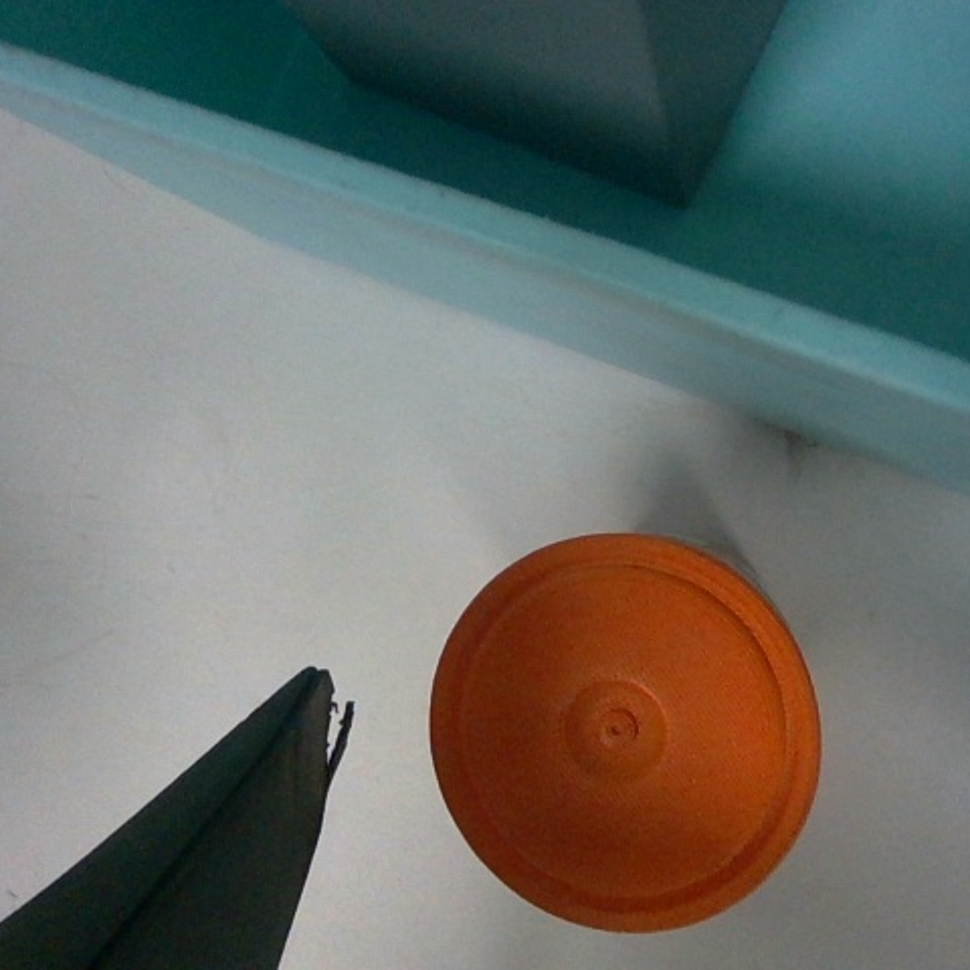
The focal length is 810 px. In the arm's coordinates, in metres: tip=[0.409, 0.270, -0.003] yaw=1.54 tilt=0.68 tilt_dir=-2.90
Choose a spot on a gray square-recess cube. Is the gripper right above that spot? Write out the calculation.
Gray square-recess cube: pixel (625, 89)
Where the gripper would land: (624, 675)
Gap right in the image ≈ -0.003 m
Gap up in the image ≈ 0.092 m
Image right, in the arm's axes = (cos(yaw), sin(yaw)) = (cos(1.54), sin(1.54)) = (0.031, 1.000)
Image up, in the arm's axes = (-sin(yaw), cos(yaw)) = (-1.000, 0.031)
Move = gap right × image right + gap up × image up = -0.003 × (0.031, 1.000) + 0.092 × (-1.000, 0.031) = (-0.092, 0.000) m
Goal = tip + move = (0.409, 0.270) + (-0.092, 0.000) = (0.317, 0.270) m
Length of the move = √((-0.092)² + 0.000²) = 0.092 m
Lined up (within 0.02 m)? 0.092 ≥ 0.02, so no
